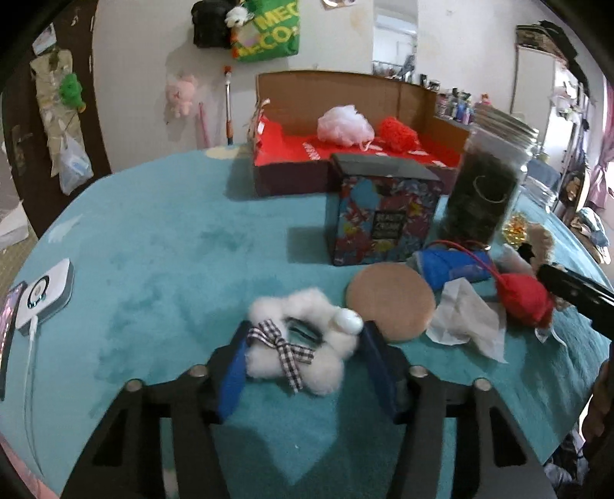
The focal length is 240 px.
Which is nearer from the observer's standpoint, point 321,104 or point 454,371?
point 454,371

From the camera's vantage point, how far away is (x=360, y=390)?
99 mm

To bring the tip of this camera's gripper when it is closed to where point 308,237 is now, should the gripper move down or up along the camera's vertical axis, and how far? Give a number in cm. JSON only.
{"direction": "up", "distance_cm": 5.8}

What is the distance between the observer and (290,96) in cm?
35.1

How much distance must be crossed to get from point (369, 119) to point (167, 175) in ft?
1.28

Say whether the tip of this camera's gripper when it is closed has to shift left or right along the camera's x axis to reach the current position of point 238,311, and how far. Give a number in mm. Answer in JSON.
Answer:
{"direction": "left", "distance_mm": 40}

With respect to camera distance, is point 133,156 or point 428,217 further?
point 133,156

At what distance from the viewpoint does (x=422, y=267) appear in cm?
14.2

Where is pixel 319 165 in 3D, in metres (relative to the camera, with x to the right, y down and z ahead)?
(0.011, -0.094, 0.204)

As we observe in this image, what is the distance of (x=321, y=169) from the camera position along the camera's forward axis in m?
0.21

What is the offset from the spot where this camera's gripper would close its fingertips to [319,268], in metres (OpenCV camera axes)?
(0.008, -0.033, 0.027)

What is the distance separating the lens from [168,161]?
0.36 m

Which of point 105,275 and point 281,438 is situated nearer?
point 281,438

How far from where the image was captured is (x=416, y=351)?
4.43 inches

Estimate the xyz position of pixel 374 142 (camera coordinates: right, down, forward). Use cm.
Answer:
(12.7, -23.6, 39.0)

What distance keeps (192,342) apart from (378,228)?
12.9cm

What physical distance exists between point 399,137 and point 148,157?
1516mm

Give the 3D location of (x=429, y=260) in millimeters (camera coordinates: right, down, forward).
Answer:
(82, -4, 142)

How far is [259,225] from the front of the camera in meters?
0.19

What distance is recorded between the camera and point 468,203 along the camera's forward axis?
0.15 metres

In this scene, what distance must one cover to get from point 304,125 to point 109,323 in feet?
1.44

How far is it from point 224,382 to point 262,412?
0.108 ft

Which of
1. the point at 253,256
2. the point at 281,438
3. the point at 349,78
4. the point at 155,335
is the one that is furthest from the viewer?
the point at 349,78

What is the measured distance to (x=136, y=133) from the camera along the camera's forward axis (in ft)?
3.32

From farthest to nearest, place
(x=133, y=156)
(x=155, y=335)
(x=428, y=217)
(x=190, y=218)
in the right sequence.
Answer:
(x=133, y=156)
(x=190, y=218)
(x=428, y=217)
(x=155, y=335)

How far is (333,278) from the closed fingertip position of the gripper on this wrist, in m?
0.04

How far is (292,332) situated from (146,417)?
0.08 metres
